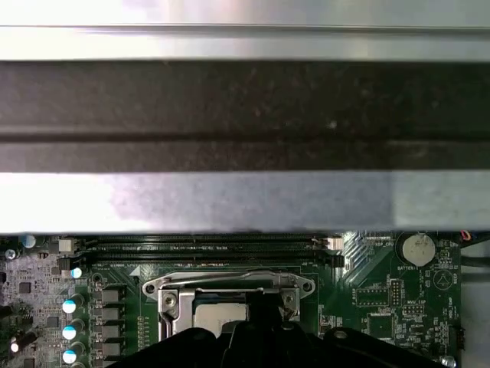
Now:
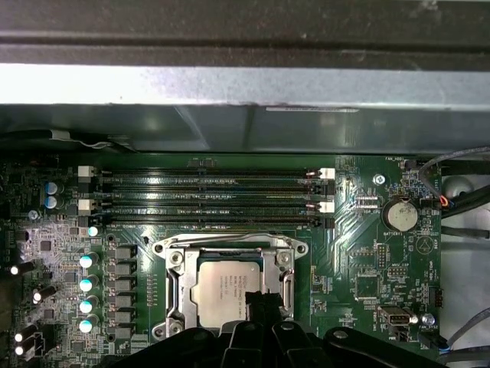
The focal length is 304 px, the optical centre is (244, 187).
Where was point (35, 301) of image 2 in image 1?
[14, 350]
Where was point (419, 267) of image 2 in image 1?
[437, 304]
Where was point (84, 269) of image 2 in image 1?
[68, 314]
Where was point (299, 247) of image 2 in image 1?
[305, 284]
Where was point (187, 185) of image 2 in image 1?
hidden
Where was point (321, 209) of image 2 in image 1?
[329, 246]
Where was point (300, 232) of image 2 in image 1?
[306, 268]
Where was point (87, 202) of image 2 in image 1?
[69, 242]
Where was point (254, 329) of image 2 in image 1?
on the gripper
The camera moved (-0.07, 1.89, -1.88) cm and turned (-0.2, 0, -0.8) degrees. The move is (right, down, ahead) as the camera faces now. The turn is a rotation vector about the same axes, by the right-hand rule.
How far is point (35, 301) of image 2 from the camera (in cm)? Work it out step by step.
Same point in image 1: (14, 350)
Lens distortion: small
Corrected for the turn = (14, 350) rotated by (0.2, 0, 0.8) degrees = (12, 345)
Disparity in y = 345 - 301 = 44 px
Pixels from centre = 345 - 187 = 158 px
Depth = (focal length * move down - pixels from centre * move ahead) / disparity = (304 * 1.89 - 158 * (-1.88)) / 44 = (574.56 - (-297.04)) / 44 = 871.6 / 44 = 19.8 cm
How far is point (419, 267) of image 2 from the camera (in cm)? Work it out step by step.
Same point in image 1: (437, 304)
Lens distortion: small
Corrected for the turn = (437, 304) rotated by (0.2, 0, 0.8) degrees = (435, 305)
Disparity in y = 305 - 267 = 38 px
Pixels from centre = 305 - 187 = 118 px
Depth = (focal length * move down - pixels from centre * move ahead) / disparity = (304 * 1.89 - 118 * (-1.88)) / 38 = (574.56 - (-221.84)) / 38 = 796.4 / 38 = 21.0 cm
